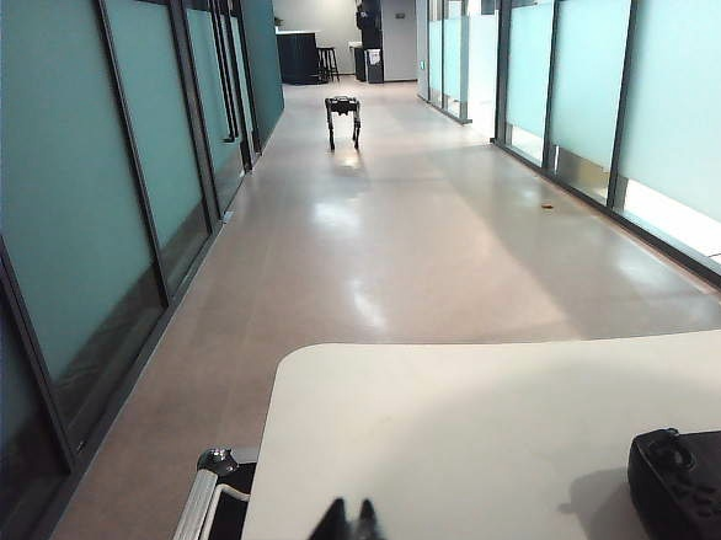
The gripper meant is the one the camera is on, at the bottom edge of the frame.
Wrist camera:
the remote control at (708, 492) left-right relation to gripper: Right
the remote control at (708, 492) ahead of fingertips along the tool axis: 0.189 meters
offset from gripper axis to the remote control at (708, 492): 0.201 meters right / 0.203 meters down
